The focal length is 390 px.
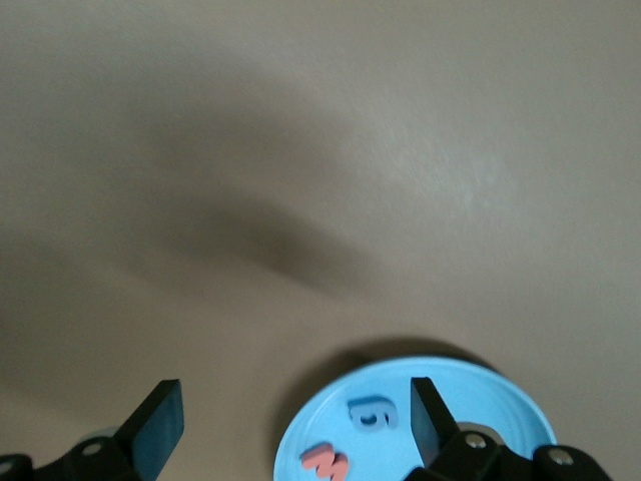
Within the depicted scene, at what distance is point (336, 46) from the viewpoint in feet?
0.72

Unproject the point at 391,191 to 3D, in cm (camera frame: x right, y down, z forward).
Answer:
(4.2, -3.1, 24.0)

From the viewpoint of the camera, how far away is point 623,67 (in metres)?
0.22

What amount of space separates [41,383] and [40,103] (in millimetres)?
195

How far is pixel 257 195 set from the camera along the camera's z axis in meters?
0.24

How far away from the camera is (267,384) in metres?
0.28

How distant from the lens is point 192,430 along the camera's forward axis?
0.942 ft

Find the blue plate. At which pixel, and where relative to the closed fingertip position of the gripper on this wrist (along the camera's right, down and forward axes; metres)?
(481, 402), offset (0.121, 0.052, 0.105)

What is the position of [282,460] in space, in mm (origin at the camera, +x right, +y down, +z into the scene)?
(-28, 152, 267)

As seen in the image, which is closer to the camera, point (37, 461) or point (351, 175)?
point (351, 175)

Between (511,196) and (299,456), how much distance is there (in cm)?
23.1

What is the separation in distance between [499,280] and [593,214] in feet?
0.23

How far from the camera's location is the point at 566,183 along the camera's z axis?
237mm

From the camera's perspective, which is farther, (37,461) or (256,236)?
(37,461)

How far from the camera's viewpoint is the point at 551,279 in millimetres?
253

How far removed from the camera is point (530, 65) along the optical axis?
22.1 centimetres

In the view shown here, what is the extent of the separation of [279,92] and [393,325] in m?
0.17
